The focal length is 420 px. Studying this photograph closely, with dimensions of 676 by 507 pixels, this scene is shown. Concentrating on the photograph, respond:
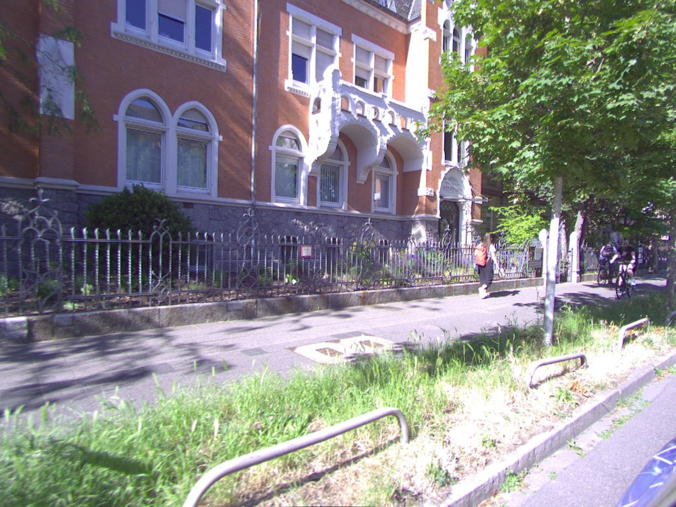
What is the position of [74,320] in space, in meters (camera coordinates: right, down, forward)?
(-3.43, 0.84, 5.42)

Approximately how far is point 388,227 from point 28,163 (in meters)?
12.7

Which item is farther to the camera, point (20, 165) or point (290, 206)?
point (290, 206)

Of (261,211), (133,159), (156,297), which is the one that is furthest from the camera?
(261,211)

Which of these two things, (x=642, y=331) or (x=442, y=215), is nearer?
(x=642, y=331)

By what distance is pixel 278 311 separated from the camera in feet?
24.7

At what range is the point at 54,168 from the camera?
9620mm

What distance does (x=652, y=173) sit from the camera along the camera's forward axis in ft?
33.0

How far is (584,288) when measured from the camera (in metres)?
14.2

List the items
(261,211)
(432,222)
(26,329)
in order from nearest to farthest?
(26,329) < (261,211) < (432,222)

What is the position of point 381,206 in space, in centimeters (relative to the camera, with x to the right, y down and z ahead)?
(187, -196, 1819)

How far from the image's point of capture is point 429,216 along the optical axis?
59.0 feet

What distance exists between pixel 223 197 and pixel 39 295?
7216mm

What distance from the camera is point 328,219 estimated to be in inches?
631

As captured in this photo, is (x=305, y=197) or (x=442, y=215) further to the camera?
(x=442, y=215)

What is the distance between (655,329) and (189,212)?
444 inches

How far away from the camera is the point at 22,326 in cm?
508

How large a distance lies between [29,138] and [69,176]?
1306mm

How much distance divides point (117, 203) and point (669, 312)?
11.9m

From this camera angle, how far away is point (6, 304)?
5584mm

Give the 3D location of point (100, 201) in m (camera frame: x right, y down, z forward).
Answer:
(-5.32, -1.13, 9.30)

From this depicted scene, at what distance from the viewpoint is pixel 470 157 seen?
22.7 ft

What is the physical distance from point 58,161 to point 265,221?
20.2 feet
